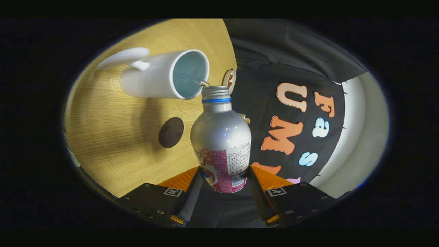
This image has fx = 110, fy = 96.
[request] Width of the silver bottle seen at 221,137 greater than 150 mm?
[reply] No
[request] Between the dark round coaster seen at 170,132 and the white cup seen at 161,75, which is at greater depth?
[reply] The dark round coaster is more distant.
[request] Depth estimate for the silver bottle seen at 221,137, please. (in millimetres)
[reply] Looks like 98 mm.
